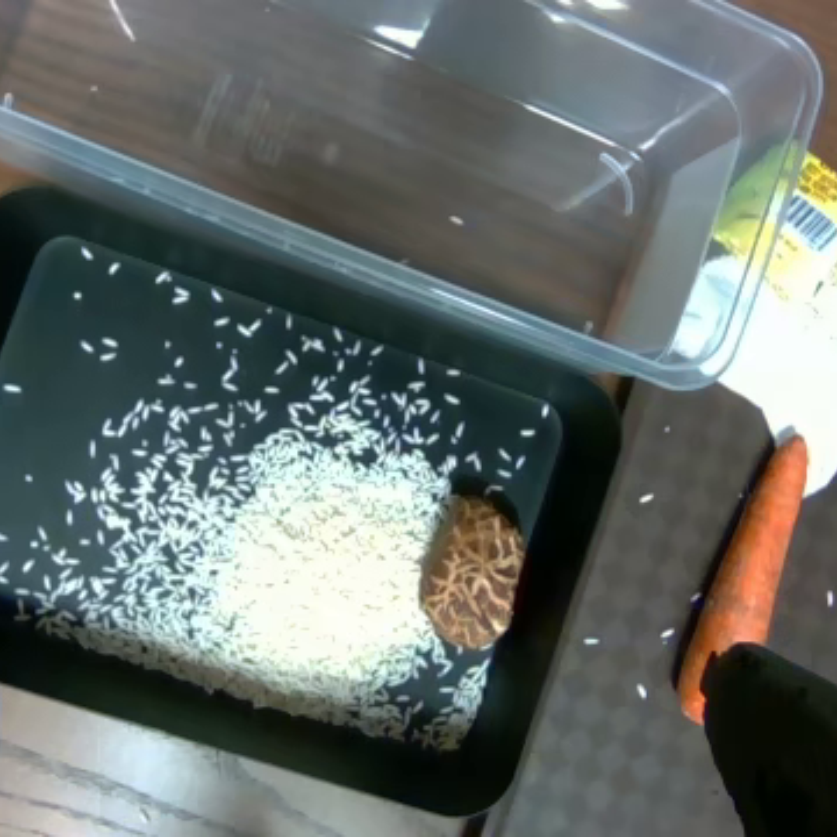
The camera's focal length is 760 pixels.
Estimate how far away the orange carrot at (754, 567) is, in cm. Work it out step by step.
True size ≈ 13.7 cm
Edge pixels: (697, 722), (801, 441)
Size in pixels = √((801 − 697)² + (722 − 441)²) = 300 px
Distance = focal length × true size / size in pixels = 760 × 13.7 / 300 = 34.7 cm
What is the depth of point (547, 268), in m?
0.347
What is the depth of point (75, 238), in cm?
32.6
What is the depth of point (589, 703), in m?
0.343
